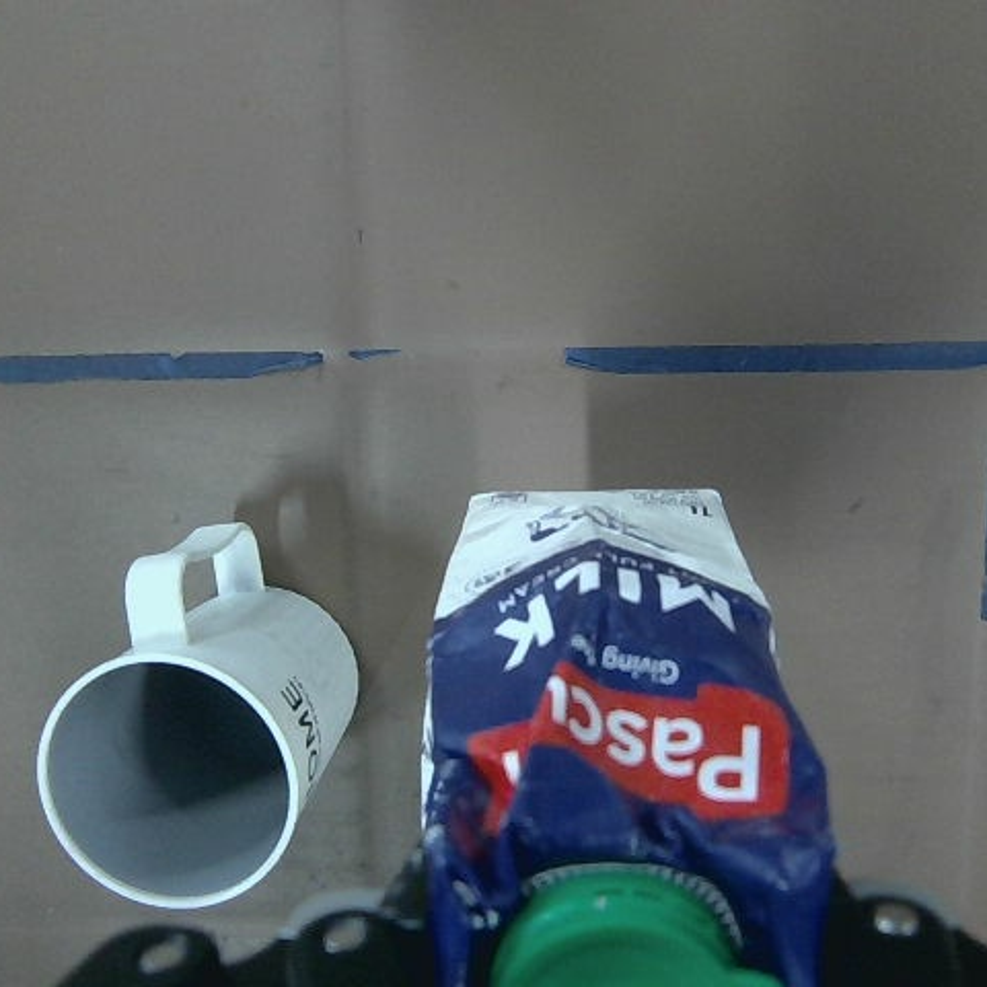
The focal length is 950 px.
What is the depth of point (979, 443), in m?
0.364
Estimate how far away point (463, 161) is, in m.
0.351
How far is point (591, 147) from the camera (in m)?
0.349
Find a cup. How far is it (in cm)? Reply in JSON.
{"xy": [188, 749], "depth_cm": 36.7}
